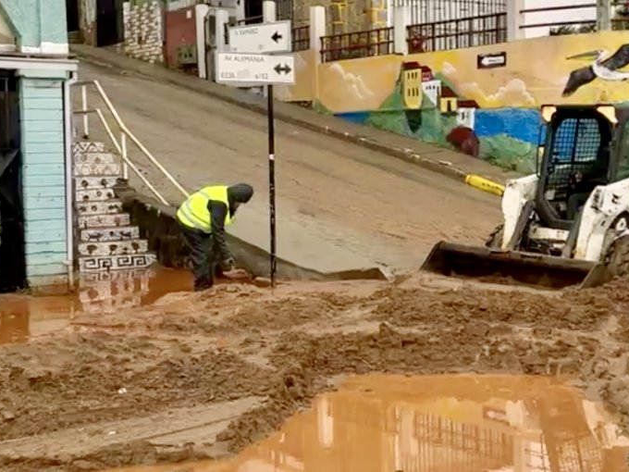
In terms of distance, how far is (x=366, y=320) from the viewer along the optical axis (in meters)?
9.47

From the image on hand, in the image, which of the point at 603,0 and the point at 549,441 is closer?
the point at 549,441

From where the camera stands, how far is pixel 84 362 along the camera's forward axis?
7993 millimetres

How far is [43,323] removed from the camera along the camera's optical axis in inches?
422

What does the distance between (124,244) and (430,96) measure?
366 inches

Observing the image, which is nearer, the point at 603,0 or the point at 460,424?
the point at 460,424

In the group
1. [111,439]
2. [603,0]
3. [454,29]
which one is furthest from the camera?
[454,29]

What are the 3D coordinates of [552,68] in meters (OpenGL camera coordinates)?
(4.22, 2.96, -19.04)

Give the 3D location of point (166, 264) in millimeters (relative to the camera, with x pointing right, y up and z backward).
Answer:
(-1954, -371, -14268)

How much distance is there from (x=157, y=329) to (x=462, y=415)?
10.9ft

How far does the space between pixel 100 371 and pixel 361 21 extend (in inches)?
703

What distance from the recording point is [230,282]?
12154mm

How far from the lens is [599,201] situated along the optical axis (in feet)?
34.9

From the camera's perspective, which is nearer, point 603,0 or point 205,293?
point 205,293

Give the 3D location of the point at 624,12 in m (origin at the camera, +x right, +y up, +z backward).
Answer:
(5.07, 3.65, -17.53)

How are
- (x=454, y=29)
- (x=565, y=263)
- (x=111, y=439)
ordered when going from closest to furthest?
(x=111, y=439), (x=565, y=263), (x=454, y=29)

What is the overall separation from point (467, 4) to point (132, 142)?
1082cm

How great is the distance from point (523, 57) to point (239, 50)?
9.45 m

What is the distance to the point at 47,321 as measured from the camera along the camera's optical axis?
1082cm

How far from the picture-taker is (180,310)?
10.3 meters

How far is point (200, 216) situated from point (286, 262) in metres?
1.33

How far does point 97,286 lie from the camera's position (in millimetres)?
13145

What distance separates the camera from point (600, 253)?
1073cm
